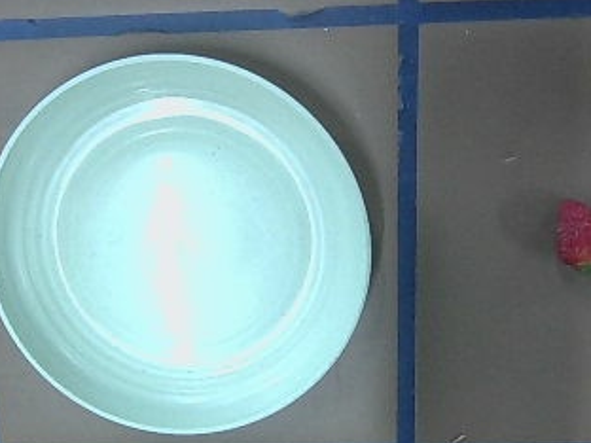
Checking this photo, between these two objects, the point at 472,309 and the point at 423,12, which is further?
the point at 472,309

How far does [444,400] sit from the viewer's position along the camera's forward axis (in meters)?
0.48

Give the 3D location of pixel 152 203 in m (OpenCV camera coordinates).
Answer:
(-0.074, -0.009, 0.458)

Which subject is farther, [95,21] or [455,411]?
[455,411]

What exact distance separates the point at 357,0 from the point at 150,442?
0.27 metres

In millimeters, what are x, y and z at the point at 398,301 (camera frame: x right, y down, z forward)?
(55, 43, 472)

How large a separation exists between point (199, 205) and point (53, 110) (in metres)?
0.09

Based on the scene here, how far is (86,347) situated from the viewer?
47.3 centimetres

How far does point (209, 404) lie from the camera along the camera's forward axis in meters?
0.47

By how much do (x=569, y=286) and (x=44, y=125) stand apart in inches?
11.04

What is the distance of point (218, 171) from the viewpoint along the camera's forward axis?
17.82 inches

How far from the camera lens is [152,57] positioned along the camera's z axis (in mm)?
422

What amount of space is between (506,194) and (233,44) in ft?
0.52

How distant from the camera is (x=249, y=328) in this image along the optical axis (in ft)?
1.54

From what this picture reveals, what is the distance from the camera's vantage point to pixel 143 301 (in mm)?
471

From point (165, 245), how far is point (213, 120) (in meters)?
0.07

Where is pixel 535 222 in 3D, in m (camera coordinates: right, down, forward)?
(0.123, 0.001, 0.459)

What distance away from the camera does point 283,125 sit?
0.44 meters

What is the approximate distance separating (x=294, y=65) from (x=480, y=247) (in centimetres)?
13.4

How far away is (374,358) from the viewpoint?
1.575 feet
